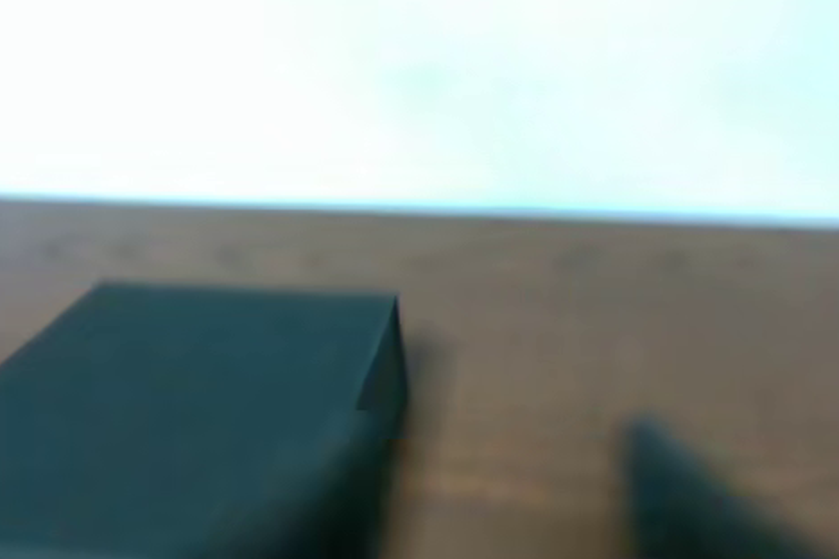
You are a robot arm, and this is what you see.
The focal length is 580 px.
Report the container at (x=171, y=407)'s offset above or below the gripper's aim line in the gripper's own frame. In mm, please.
The gripper should go 123 mm down.
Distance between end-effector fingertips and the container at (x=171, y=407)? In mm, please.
About 254 mm from the container at (x=171, y=407).
